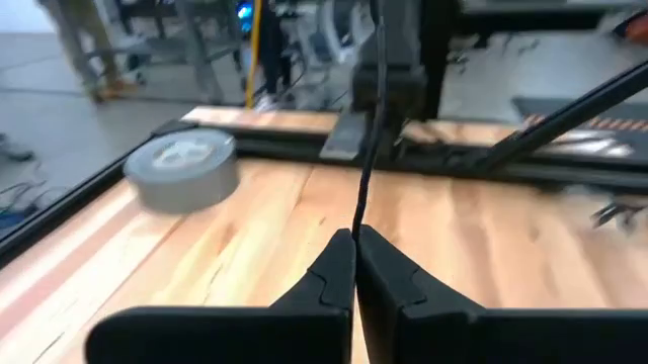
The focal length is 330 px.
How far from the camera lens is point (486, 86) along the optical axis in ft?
9.30

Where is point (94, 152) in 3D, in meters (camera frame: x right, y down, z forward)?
(-1.459, -0.207, 2.042)

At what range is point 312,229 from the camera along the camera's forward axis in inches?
14.64

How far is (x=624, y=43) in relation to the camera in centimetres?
382.8

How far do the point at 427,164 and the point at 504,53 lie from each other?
4.01 metres

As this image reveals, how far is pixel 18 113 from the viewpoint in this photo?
2563 millimetres

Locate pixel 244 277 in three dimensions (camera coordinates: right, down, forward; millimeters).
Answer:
(-80, 90, 320)

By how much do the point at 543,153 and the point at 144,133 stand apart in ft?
7.76

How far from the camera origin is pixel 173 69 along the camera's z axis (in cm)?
337.6

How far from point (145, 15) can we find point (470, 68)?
3049 millimetres

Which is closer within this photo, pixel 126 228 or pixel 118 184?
pixel 126 228

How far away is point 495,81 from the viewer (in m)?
2.92

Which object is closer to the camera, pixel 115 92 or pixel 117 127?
pixel 117 127

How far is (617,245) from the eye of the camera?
335mm

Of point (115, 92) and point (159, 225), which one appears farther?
point (115, 92)

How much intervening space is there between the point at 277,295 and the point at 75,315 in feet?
0.59

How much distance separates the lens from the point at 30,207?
5.248 feet

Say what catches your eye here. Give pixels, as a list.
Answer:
- thin black cord [369,152]
